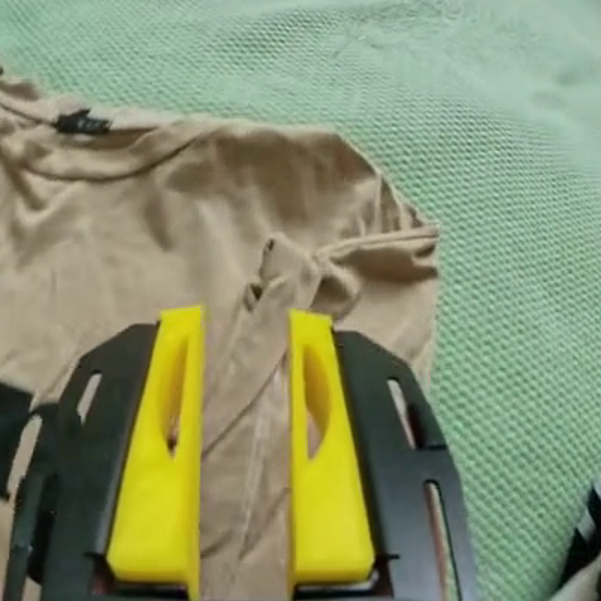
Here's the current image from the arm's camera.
**Question:** Say whether the spot at pixel <20, 84> sits closer to the lens than the spot at pixel <582, 181> does. Yes or no?
**Answer:** Yes

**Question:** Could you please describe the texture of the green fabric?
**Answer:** Small, bumpy, waffle-like texture

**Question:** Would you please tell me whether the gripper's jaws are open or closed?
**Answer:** Open

**Question:** What's the camera depth reading for the spot at pixel <570, 438>? Roughly is fine.
**Answer:** 9 inches

**Question:** Estimate the distance between the camera and the spot at pixel <364, 313>. Roughly is fine.
**Answer:** 9 inches

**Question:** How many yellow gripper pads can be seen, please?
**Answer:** Two

**Question:** Which of these is closer to the viewer: the spot at pixel <271, 495> or the green bedspread at <370, 6>?
**Answer:** The spot at pixel <271, 495>

